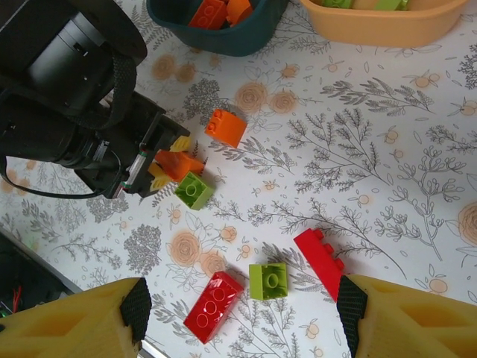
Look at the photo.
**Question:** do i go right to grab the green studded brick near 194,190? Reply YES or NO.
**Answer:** NO

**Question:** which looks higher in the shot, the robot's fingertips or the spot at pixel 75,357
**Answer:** The robot's fingertips

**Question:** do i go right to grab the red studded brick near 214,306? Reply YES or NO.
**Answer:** NO

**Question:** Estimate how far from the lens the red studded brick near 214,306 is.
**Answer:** Around 290 mm

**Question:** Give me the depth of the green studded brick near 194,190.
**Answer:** Around 336 mm

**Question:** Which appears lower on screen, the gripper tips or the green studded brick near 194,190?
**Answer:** The gripper tips

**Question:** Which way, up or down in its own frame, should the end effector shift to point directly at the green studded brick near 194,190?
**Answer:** Down

